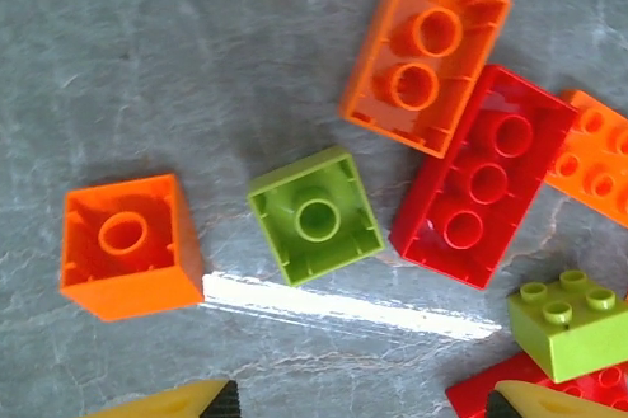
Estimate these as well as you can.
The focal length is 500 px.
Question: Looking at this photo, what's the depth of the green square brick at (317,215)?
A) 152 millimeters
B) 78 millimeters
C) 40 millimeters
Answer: A

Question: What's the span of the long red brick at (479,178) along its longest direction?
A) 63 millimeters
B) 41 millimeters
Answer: A

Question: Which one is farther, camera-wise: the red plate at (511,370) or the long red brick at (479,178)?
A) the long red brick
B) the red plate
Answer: B

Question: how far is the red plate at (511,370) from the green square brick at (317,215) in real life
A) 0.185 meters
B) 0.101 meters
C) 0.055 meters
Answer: B

